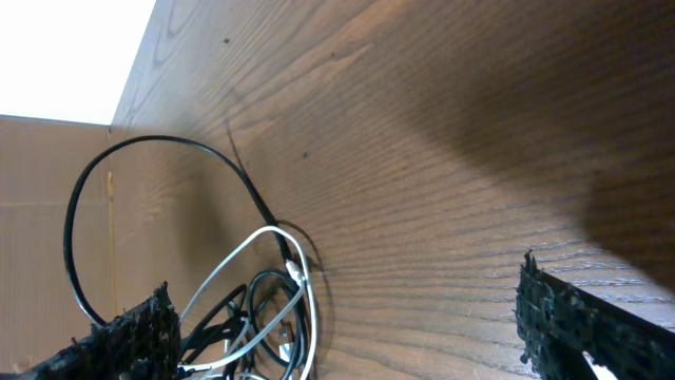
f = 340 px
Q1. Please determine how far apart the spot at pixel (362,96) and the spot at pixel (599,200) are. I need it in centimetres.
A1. 12.2

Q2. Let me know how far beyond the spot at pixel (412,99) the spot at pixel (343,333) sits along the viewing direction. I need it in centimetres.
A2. 4.1

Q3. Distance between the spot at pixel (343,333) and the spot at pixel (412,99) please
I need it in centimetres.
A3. 14.1

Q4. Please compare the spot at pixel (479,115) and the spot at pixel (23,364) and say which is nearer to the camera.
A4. spot at pixel (479,115)

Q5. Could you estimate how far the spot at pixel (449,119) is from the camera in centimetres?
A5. 15.1

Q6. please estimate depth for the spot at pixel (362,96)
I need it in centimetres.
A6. 19.3

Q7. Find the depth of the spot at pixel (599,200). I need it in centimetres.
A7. 11.0

